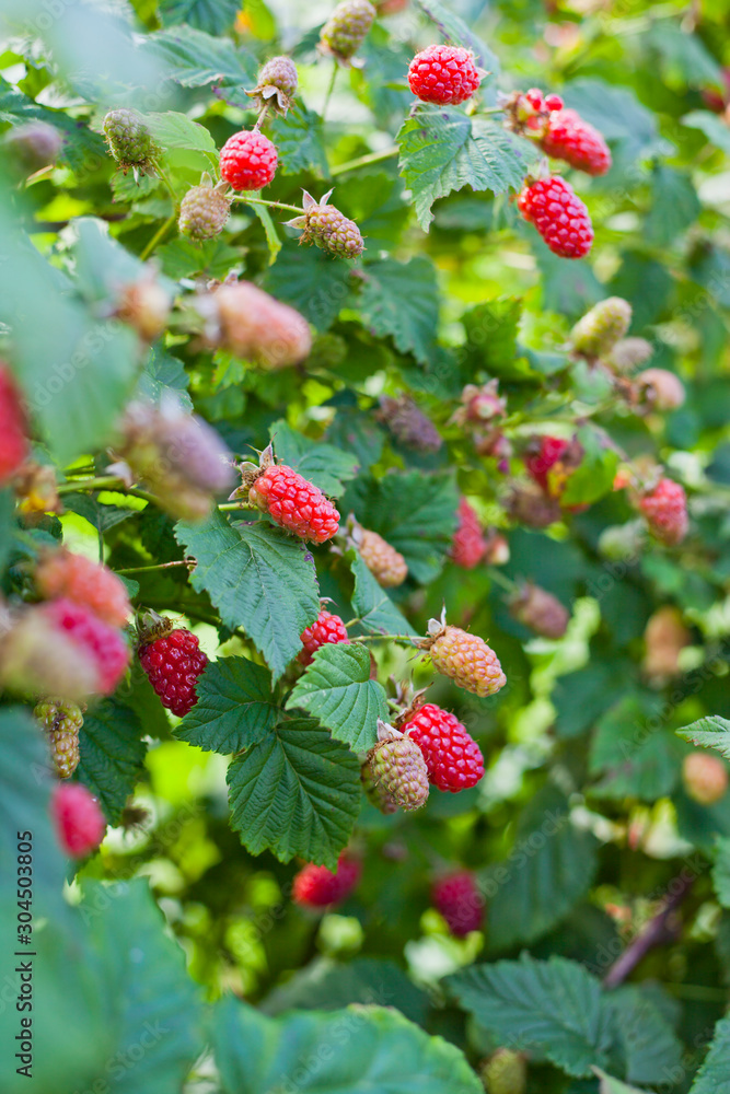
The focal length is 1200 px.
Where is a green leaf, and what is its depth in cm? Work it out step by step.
Location: (256, 581)
Edge pixels: (204, 522), (300, 649)
Span in the image = √((300 - 204)² + (649 - 522)²) = 159 px
Actual span ≈ 4.8 cm
Distance from the camera = focal length · actual span / span in the image = 1200 · 4.8 / 159 = 36.2 cm
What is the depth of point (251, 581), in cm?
36.0
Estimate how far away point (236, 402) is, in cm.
45.6
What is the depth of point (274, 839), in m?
0.377
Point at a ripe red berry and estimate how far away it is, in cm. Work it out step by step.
Location: (84, 585)
Edge pixels: (41, 561), (130, 610)
Span in the image = √((130 - 41)² + (610 - 561)²) = 102 px
Actual span ≈ 2.4 cm
Distance from the camera = focal length · actual span / span in the image = 1200 · 2.4 / 102 = 28.2 cm
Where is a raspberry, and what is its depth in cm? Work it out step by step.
Location: (175, 456)
Edge pixels: (130, 403), (212, 501)
Span in the image = √((212 - 130)² + (501 - 403)²) = 128 px
Actual span ≈ 3.0 cm
Distance from the camera = focal length · actual span / span in the image = 1200 · 3.0 / 128 = 28.1 cm
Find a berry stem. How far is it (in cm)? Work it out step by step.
Location: (267, 202)
Edge pixels: (233, 196), (303, 211)
Span in the image = √((303 - 233)² + (211 - 196)²) = 72 px
Actual span ≈ 2.2 cm
Distance from the camera = focal length · actual span / span in the image = 1200 · 2.2 / 72 = 36.7 cm
